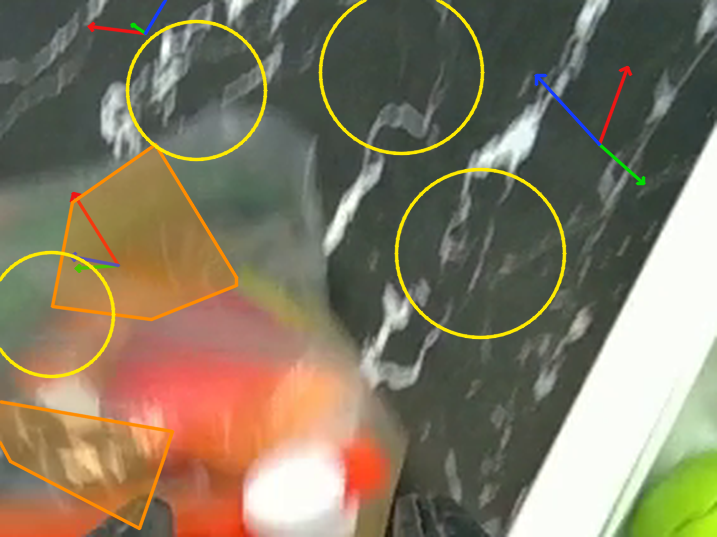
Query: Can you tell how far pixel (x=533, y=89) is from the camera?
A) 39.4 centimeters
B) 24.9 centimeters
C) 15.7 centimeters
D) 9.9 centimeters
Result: A
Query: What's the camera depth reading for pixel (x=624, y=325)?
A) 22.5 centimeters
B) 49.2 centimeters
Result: A
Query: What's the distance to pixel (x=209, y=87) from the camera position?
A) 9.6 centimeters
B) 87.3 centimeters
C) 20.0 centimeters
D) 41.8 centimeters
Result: D
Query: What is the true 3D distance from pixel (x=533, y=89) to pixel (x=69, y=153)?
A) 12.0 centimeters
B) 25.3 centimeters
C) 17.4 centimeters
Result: C
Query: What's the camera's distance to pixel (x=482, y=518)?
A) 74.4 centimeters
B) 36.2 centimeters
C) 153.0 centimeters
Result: B
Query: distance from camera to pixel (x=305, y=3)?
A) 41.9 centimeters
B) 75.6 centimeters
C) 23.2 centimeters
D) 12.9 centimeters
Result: A
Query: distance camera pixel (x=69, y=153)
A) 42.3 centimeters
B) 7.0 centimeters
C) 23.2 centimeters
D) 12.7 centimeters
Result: A
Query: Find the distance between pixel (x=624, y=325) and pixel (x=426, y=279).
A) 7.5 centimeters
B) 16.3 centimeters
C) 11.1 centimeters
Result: B
